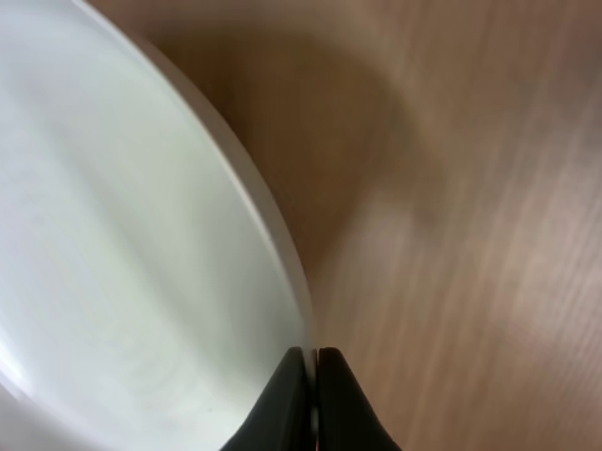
camera depth of pixel (460, 135) - 17.2 centimetres
camera depth of pixel (548, 249) - 18.0 centimetres
camera depth of pixel (566, 177) - 16.9 centimetres
camera depth of pixel (383, 420) - 22.7 centimetres
camera depth of pixel (309, 259) - 20.5 centimetres
